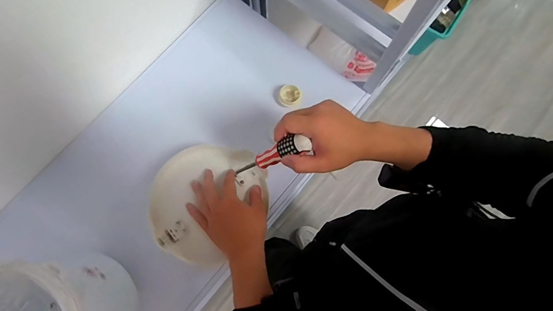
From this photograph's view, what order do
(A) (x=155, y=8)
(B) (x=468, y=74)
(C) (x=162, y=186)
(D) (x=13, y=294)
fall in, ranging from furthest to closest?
(B) (x=468, y=74)
(A) (x=155, y=8)
(C) (x=162, y=186)
(D) (x=13, y=294)

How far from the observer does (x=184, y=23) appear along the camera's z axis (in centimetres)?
71.9

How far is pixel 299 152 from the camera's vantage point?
40.1 cm

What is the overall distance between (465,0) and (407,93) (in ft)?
1.551

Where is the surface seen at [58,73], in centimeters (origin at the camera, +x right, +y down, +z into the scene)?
(-45.6, -17.1, 62.7)

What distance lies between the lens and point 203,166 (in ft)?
1.822

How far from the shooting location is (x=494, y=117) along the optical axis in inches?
71.18

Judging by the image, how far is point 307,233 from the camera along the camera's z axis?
1453 mm

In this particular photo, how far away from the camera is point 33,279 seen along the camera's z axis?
1.191 feet

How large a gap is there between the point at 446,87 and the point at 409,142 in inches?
67.76

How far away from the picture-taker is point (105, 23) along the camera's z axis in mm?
642

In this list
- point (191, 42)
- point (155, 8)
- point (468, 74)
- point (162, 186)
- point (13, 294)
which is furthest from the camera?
point (468, 74)

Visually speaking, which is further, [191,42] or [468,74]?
[468,74]

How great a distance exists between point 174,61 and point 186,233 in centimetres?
44.3

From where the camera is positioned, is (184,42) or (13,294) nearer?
(13,294)

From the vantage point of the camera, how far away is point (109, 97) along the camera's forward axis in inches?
28.08

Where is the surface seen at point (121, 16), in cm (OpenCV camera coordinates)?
(-33.8, -30.2, 65.3)

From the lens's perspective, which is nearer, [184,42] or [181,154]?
[181,154]

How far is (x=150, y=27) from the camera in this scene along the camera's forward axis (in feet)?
2.276

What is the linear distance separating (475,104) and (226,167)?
5.994 feet

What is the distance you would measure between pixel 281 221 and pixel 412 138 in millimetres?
1109

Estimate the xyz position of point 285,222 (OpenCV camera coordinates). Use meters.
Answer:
(0.046, 0.329, 1.465)

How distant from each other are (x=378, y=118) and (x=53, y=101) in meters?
1.471
